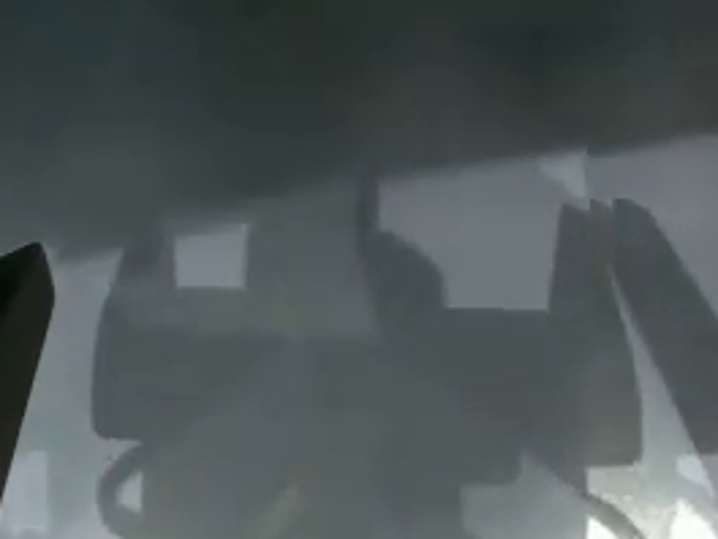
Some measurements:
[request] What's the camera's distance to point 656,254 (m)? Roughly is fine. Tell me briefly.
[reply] 0.21 metres or so.
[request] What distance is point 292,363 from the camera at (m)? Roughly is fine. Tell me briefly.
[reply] 0.21 metres.
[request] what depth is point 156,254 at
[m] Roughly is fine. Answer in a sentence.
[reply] Point 156,254 sits about 0.22 metres away.
